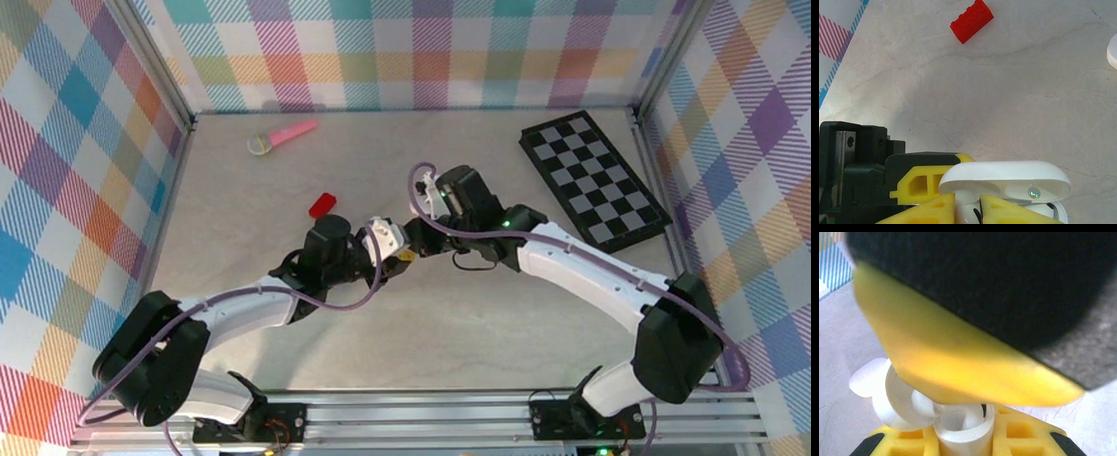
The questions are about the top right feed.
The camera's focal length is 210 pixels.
[INFO] the earbud at (968, 220) alignment move from the gripper's centerline (cm; positive means right and up): [+0.0, -1.1]
[INFO] fingertip-to-charging case at (1003, 179) lateral offset (cm; count right as positive): +1.5
[INFO] the earbud at (968, 220) z distance from camera (cm): 9.8
[INFO] axial distance tip to the red block at (971, 21) (cm): 28.8
